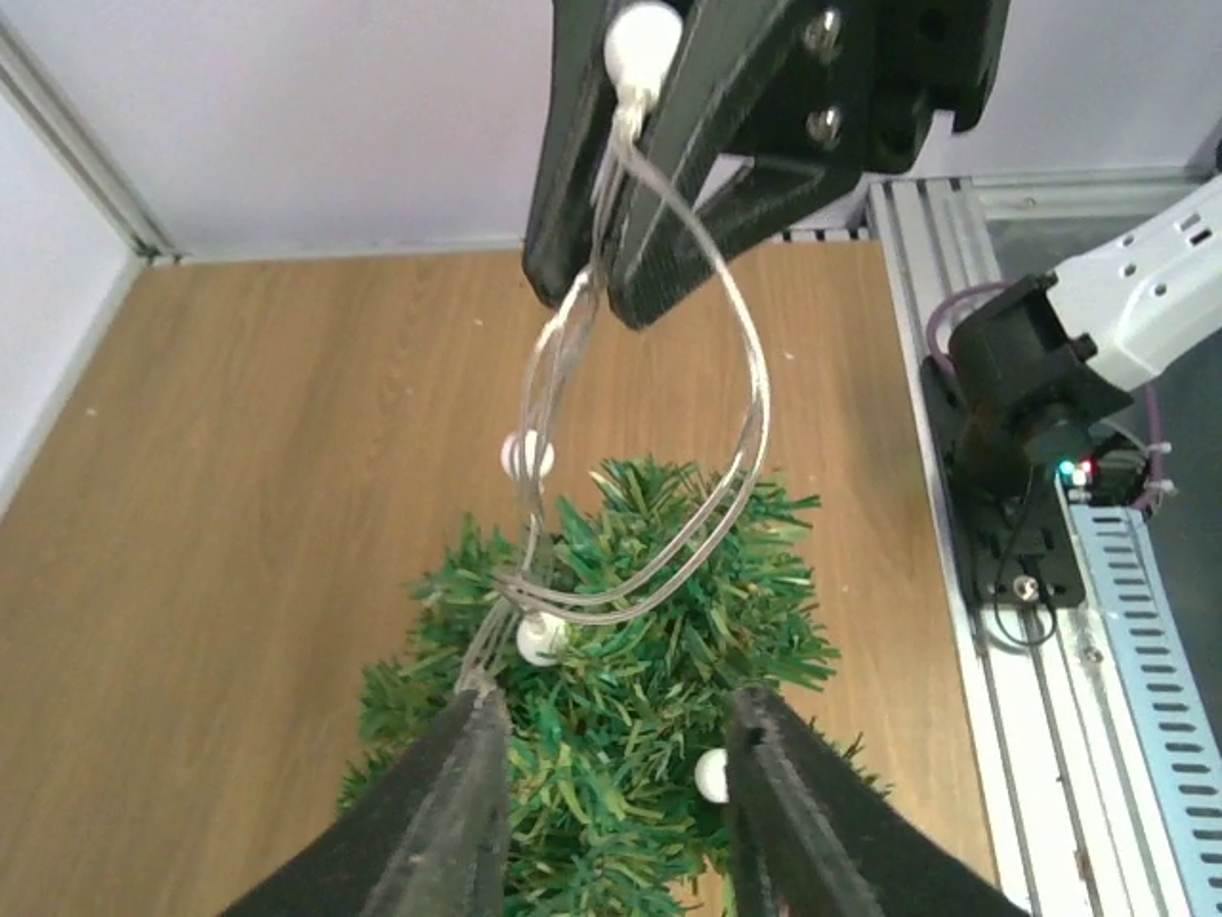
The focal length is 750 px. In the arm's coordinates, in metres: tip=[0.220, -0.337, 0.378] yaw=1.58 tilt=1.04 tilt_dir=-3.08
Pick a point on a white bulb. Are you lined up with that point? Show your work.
White bulb: at (541, 631)
Going straight down, the gripper lands at: (665, 865)
Offset right in the picture ≈ -0.029 m
Offset up in the picture ≈ 0.050 m
Picture right, in the arm's axes = (cos(yaw), sin(yaw)) = (cos(1.58), sin(1.58)) = (-0.009, 1.000)
Picture up, in the arm's axes = (-sin(yaw), cos(yaw)) = (-1.000, -0.009)
Move = offset right × picture right + offset up × picture up = -0.029 × (-0.009, 1.000) + 0.050 × (-1.000, -0.009) = (-0.050, -0.029) m
Target = tip + move = (0.220, -0.337) + (-0.050, -0.029) = (0.170, -0.366) m
Length of the move = √((-0.050)² + (-0.029)²) = 0.058 m
Lined up (within 0.02 m)? 0.058 ≥ 0.02, so no
